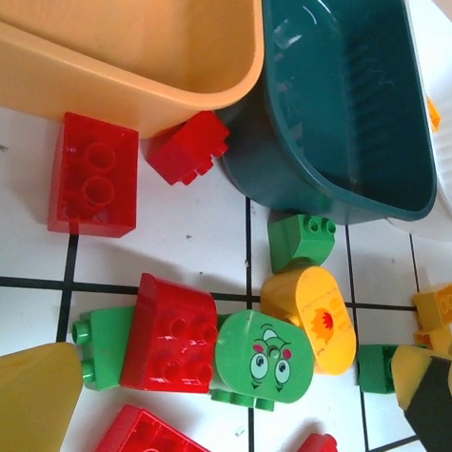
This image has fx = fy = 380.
Input: Does nudging the yellow rounded brick near (x=314, y=314) toward the left edge of the picture mean closing in on the red brick near (x=171, y=333) sideways? Answer in JSON.
Output: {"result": "yes"}
Input: In the camera image, the green face brick near (x=262, y=352) is absent from which side of the red brick near (x=171, y=333): left or right? Answer in JSON.
Output: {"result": "left"}
